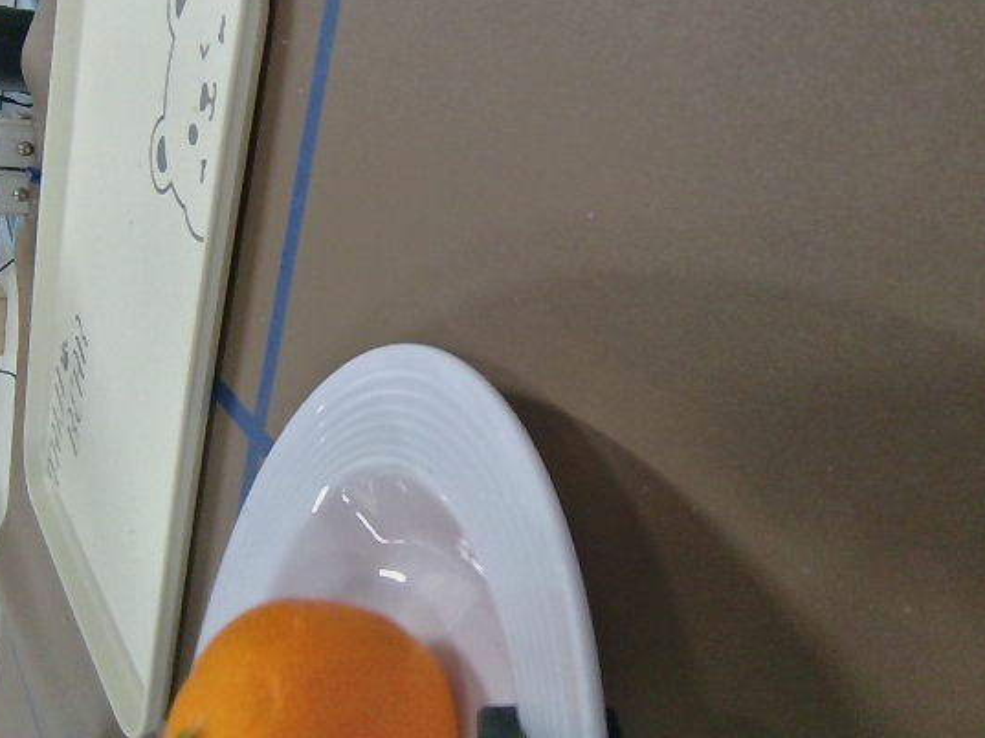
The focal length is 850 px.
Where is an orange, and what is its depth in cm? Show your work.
Location: (303, 669)
Endpoints: (193, 669), (441, 669)
Apparent size = 441 - 193 = 248 px
Real size ≈ 5.6 cm
Depth = focal length × real size / apparent size = 850 × 5.6 / 248 = 19.2 cm
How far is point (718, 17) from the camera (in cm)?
15.9
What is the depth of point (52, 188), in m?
0.52
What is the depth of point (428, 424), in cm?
18.4
